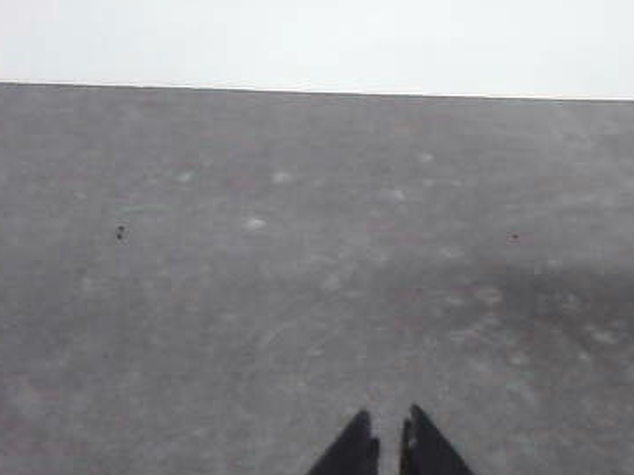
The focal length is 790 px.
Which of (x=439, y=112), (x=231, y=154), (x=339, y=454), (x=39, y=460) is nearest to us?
(x=339, y=454)

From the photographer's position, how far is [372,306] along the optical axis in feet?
1.352

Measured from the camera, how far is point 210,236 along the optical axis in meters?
0.477

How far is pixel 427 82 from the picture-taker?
0.732m

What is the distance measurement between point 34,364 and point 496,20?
51.4 cm

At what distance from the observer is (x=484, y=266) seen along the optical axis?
0.453 meters

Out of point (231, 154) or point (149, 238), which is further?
point (231, 154)

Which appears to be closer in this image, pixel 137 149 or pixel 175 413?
pixel 175 413

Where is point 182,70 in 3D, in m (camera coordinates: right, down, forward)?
(-0.118, -0.147, 0.718)

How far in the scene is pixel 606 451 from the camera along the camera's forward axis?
0.317 metres

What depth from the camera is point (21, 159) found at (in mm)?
570

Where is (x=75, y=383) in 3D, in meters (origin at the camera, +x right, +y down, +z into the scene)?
(-0.103, 0.063, 0.352)

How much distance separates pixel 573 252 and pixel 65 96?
1.466 feet

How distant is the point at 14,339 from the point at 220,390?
4.06 inches

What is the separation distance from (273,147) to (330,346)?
0.864 feet

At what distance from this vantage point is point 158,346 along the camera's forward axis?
1.233 ft

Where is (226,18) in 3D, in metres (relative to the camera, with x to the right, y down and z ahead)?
(-0.078, -0.189, 0.698)

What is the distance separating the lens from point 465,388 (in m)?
0.352

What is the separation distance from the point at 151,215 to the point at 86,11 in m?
0.276

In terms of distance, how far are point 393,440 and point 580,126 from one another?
0.620m

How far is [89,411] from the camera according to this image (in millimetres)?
335

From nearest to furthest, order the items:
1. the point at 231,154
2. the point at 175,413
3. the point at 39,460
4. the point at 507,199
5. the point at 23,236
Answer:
the point at 39,460 → the point at 175,413 → the point at 23,236 → the point at 507,199 → the point at 231,154

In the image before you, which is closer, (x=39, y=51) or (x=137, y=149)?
(x=137, y=149)
